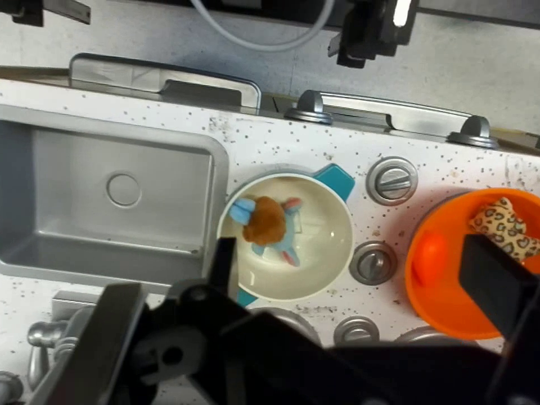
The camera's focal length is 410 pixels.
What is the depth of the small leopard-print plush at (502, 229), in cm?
40.4
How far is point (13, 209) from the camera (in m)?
0.46
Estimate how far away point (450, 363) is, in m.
0.09
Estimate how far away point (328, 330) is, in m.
0.49
